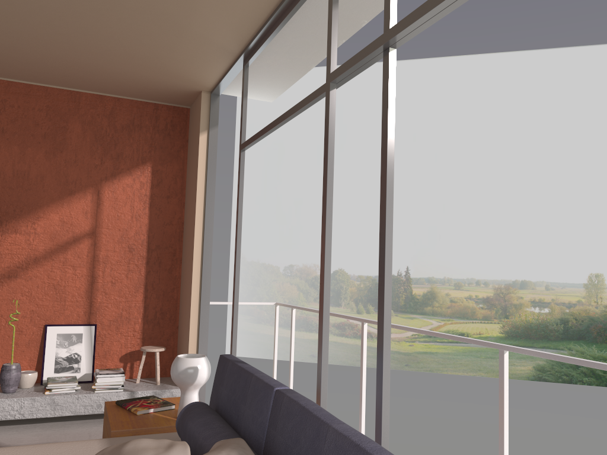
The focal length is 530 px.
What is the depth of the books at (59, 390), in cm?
474.0
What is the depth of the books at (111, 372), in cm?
489.3
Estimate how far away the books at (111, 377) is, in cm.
488.5
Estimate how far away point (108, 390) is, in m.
4.867
